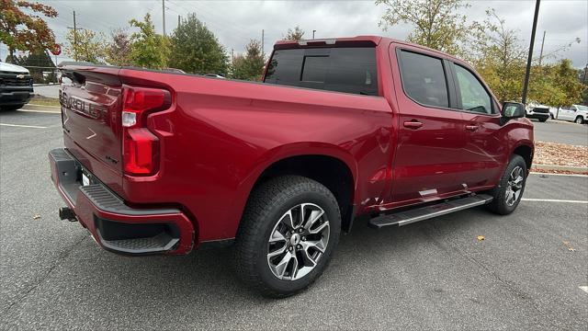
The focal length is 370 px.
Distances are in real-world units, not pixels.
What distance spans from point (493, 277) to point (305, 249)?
170cm

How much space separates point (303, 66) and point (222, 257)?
1.97m

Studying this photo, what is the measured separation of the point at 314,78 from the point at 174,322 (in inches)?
93.6

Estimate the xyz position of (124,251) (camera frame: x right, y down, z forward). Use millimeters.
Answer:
(-886, 449, 1956)

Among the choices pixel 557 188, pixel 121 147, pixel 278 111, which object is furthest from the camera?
pixel 557 188

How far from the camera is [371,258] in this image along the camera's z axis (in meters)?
3.31

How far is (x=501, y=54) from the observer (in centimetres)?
1241

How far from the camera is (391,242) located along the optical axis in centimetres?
373

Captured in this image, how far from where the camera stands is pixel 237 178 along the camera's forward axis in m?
2.16

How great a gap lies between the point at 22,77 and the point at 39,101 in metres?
4.14

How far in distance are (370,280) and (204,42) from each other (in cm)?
3995

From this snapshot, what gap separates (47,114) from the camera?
35.6 ft

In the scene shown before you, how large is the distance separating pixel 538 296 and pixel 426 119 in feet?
5.30

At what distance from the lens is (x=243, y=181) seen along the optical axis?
7.20 feet

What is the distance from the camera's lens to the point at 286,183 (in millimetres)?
2463

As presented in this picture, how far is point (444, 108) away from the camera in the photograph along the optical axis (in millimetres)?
3439

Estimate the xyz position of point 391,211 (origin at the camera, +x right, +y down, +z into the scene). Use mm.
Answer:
(889, 422, 3402)

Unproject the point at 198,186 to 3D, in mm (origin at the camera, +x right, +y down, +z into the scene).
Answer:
(-518, 113, 2039)

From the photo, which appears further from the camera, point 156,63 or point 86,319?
point 156,63

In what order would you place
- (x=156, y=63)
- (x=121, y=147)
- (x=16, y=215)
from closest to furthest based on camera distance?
(x=121, y=147)
(x=16, y=215)
(x=156, y=63)

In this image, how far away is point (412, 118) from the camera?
309 centimetres
